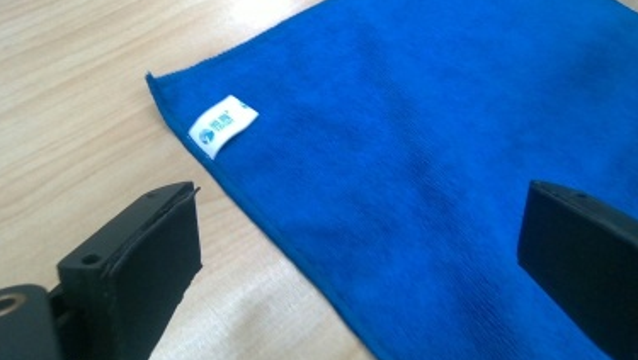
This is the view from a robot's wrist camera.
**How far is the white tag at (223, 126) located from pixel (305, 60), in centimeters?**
approx. 6.6 centimeters

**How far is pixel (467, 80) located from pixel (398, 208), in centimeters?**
approx. 9.7 centimeters

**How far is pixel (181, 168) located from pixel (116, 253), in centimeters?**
approx. 12.4 centimeters

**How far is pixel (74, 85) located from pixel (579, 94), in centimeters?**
approx. 29.1 centimeters

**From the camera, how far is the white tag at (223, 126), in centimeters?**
approx. 19.0 centimeters

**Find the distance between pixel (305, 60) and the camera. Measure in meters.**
approx. 0.219 meters

